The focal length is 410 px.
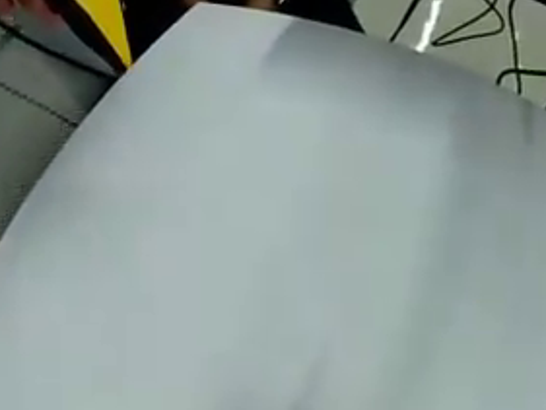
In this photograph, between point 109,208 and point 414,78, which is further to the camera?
point 414,78

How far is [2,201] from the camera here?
0.912 ft

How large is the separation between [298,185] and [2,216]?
230 millimetres

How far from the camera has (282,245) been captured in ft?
0.81

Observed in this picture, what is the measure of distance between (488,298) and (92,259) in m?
0.25

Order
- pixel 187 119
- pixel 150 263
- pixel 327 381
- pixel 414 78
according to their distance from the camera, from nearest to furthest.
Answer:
pixel 327 381, pixel 150 263, pixel 187 119, pixel 414 78

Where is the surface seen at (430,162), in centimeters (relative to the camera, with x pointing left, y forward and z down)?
(-11.4, 28.9, -3.6)

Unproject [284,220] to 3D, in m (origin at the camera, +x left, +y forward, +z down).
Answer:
(-0.007, 0.256, 0.010)

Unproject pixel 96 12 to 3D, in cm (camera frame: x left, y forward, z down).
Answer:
(7.4, 15.5, -8.9)

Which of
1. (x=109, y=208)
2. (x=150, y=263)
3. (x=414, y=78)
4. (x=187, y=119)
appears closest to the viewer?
(x=150, y=263)

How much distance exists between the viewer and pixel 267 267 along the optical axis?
237 millimetres

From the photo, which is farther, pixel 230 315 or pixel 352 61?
pixel 352 61

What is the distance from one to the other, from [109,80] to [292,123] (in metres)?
0.17

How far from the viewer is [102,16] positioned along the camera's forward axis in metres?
0.16

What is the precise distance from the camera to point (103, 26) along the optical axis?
0.516 ft

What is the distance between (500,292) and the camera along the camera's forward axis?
0.766ft

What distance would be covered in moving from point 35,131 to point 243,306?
22.9cm

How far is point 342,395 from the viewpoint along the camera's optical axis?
0.20m

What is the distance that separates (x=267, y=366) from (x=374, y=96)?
0.23 meters

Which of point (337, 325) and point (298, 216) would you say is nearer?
point (337, 325)

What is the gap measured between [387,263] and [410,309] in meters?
0.03

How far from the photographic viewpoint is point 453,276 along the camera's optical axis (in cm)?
23.8

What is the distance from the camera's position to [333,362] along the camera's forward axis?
8.15 inches
